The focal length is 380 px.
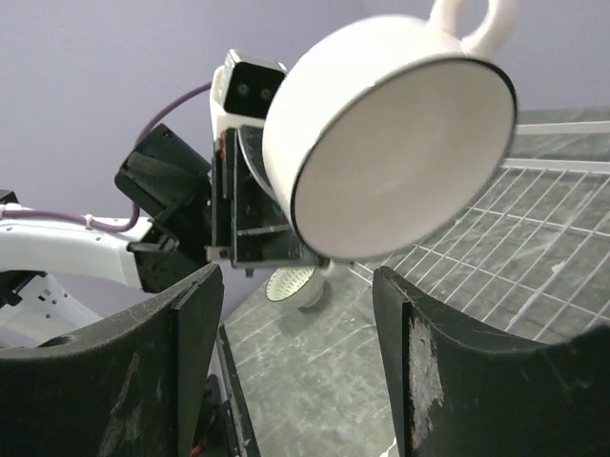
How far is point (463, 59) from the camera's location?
124mm

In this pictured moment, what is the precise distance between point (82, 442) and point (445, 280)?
0.498 m

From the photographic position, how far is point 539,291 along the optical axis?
1.340ft

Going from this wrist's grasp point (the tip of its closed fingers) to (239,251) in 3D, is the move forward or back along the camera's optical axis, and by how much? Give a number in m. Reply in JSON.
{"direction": "forward", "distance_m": 0.103}

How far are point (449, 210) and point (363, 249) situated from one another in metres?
0.047

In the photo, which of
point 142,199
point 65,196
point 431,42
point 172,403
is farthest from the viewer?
point 65,196

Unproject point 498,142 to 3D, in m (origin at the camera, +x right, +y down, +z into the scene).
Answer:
(0.081, -0.036, 0.161)

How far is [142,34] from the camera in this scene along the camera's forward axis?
678 mm

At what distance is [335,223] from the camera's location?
17.0cm

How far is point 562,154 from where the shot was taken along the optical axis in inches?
21.28

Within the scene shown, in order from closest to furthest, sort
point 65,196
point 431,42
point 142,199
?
point 431,42
point 142,199
point 65,196

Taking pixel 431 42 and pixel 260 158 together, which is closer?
pixel 431 42

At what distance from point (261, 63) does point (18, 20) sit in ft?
1.970

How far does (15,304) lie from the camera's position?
0.419 m

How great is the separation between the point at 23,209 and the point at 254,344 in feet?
1.399

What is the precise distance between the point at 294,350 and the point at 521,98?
0.598 metres

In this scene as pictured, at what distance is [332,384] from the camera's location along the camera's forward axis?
501 mm

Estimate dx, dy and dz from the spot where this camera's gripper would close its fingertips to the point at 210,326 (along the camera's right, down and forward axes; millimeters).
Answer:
(-33, 18, -19)

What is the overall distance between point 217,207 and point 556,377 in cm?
24.7

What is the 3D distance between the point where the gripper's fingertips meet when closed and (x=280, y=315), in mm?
576

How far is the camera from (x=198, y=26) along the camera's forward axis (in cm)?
70.8

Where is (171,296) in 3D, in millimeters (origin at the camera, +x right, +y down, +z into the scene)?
(-40, 20, 106)

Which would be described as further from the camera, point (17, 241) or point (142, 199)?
point (17, 241)

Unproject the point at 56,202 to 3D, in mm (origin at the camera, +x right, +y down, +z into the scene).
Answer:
(-476, -44, 691)

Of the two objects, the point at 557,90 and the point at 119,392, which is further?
the point at 557,90

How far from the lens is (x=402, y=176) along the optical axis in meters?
0.174

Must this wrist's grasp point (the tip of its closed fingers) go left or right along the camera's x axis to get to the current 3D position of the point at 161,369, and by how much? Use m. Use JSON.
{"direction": "left", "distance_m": 0.033}
